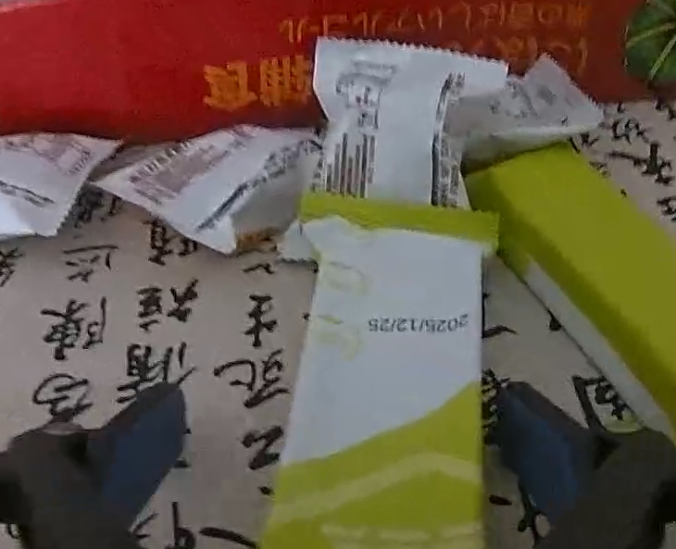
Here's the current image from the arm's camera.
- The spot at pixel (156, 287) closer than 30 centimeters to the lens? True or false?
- True
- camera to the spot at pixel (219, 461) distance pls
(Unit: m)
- Approx. 0.163 meters
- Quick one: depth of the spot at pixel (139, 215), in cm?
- Approx. 23.3 centimeters
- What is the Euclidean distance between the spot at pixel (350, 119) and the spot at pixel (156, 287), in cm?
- Approx. 7.9 centimeters
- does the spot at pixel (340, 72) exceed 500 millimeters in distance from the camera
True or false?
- False
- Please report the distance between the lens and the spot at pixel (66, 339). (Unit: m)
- Approx. 0.192 meters
